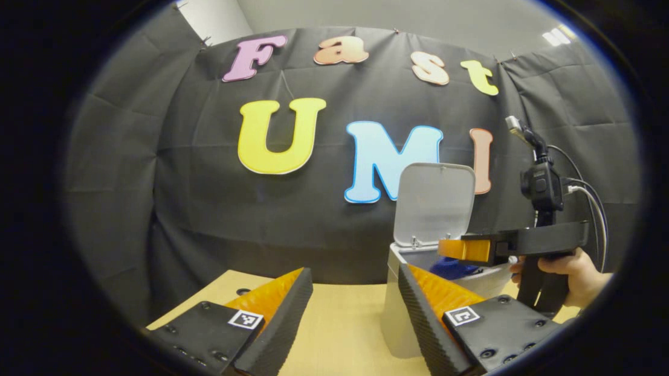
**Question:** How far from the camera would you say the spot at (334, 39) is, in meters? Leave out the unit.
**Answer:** 0.733

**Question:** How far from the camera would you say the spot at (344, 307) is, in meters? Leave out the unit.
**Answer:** 0.518

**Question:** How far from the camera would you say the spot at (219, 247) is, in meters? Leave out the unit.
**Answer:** 0.696

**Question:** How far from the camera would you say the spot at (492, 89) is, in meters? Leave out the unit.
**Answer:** 0.729

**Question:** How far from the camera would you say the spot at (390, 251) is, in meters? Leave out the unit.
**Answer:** 0.402

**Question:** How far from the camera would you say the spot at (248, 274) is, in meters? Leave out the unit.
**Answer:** 0.698

